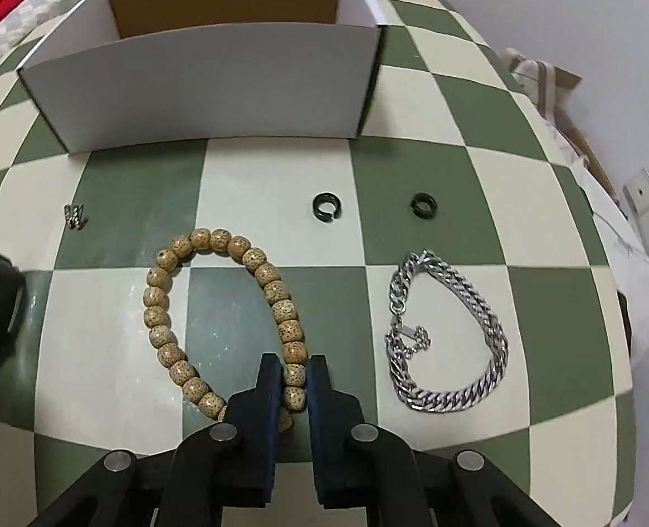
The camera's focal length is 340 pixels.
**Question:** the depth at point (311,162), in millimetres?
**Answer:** 167

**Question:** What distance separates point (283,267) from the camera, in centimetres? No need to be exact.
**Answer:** 14

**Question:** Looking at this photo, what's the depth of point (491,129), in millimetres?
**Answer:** 200

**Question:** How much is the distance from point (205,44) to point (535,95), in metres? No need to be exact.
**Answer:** 0.75

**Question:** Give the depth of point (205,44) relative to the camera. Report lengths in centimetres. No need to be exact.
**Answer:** 11

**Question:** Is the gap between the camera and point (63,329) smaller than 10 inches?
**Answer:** yes

